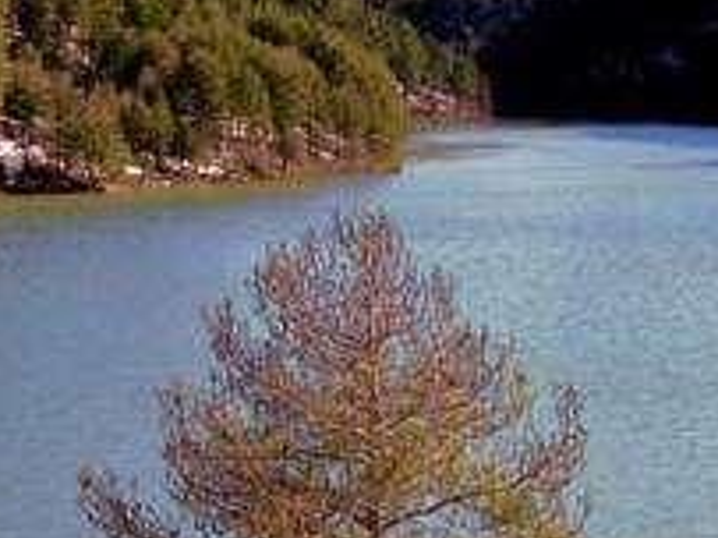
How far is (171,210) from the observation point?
7450cm

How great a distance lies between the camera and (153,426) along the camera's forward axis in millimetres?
31836

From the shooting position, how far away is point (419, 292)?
16913 millimetres

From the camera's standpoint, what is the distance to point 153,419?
32.5 meters

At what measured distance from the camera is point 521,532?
53.5ft

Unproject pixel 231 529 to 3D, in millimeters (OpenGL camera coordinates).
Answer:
(-1034, -2139, -16504)

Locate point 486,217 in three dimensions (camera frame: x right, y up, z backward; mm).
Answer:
(4328, 1738, -66032)

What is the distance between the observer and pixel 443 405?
16.2 m

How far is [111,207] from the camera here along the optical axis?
77.1 metres

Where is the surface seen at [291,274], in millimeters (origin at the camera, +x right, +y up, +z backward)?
(-562, -39, -16837)

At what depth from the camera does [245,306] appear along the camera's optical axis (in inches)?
1776

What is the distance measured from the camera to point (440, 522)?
62.2 feet
